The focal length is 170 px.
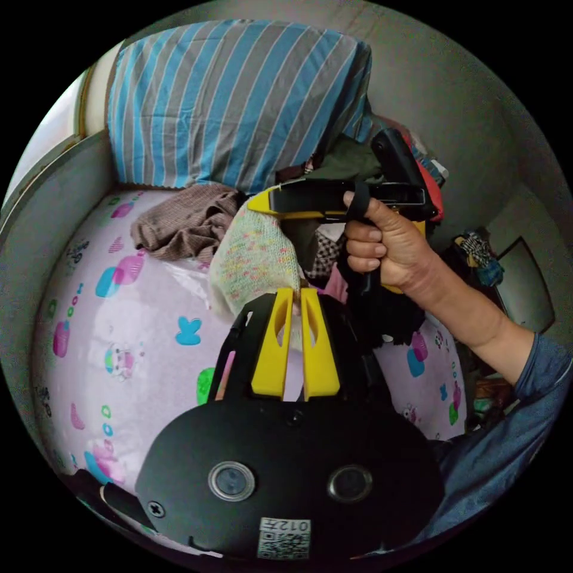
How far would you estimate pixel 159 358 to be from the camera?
1.000ft

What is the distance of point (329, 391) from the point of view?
6.1 centimetres

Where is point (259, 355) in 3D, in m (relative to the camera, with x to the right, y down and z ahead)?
(-0.013, 0.030, 0.075)

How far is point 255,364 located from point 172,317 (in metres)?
0.412

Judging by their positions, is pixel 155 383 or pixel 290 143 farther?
pixel 290 143

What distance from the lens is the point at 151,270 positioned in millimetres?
419

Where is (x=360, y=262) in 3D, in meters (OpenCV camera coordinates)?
(0.070, -0.028, 0.151)

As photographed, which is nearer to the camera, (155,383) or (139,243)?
(155,383)

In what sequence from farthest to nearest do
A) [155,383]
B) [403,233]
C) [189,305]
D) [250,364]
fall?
[189,305] → [155,383] → [403,233] → [250,364]

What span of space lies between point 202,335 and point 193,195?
593 mm

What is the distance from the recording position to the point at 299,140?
1.679 ft

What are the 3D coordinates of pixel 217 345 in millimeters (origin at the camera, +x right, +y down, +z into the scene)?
(-167, 130, 370)

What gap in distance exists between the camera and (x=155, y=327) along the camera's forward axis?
13.44 inches

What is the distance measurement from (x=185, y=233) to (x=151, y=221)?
0.508ft

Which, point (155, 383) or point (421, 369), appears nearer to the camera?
point (155, 383)

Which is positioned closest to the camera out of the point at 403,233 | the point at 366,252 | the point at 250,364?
the point at 250,364

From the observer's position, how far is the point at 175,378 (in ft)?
0.965

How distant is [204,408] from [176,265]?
0.523 meters

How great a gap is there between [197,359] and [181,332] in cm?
7.7

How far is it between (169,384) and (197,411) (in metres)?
0.366

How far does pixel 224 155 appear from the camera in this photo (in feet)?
1.771

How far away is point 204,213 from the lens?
0.485 m

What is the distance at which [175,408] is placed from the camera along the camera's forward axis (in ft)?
0.845
